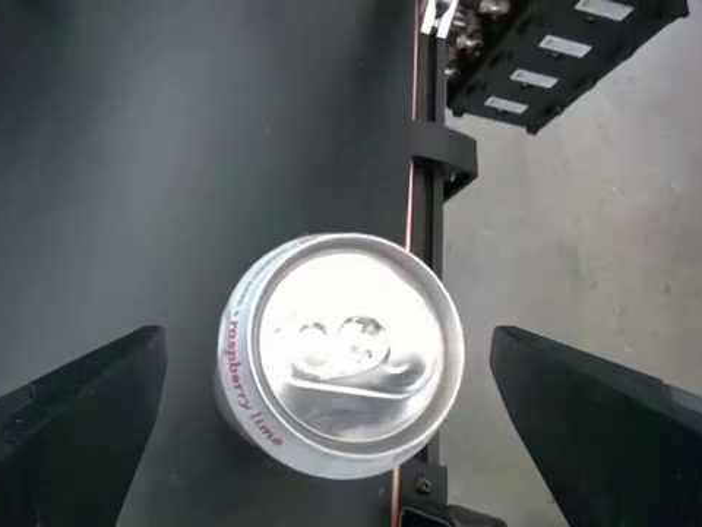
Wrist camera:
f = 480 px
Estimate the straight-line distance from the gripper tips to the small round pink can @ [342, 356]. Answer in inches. About 0.2 inches.
